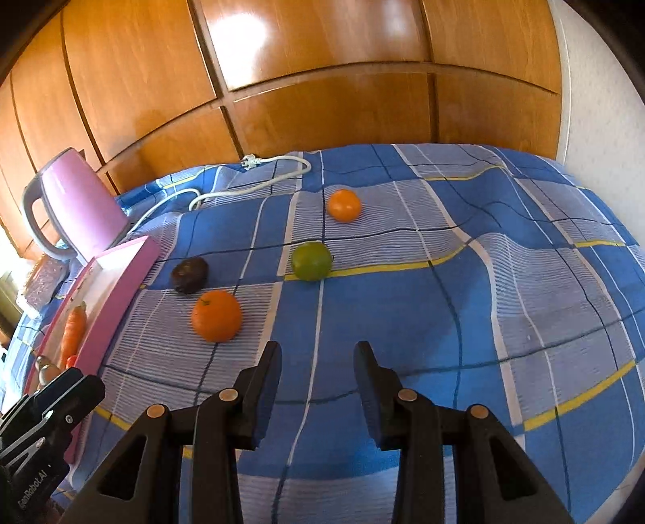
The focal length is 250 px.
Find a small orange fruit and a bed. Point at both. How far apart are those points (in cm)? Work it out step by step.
Small orange fruit: at (344, 204), depth ≈ 23.9 cm
Bed: at (524, 282), depth ≈ 15.1 cm
Difference across the image ≈ 16.3 cm
Depth difference = 23.9 - 15.1 = 8.8 cm
Straight-line distance = sqrt(difference across the image^2 + depth difference^2) = sqrt(16.3^2 + 8.8^2) = 18.5 cm
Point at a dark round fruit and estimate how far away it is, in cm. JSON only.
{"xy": [190, 275], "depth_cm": 21.5}
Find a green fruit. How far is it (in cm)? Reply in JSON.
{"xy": [311, 261], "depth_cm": 18.9}
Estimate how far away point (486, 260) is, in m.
0.148
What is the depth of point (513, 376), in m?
0.107
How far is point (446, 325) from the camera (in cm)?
14.0
